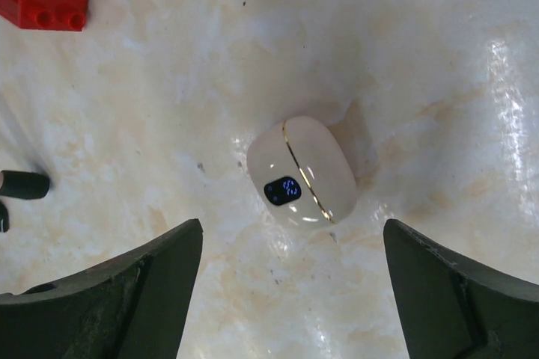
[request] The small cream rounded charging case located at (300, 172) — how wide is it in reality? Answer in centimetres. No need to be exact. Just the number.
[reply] 4
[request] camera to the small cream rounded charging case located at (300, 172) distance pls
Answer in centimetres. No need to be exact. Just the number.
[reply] 14
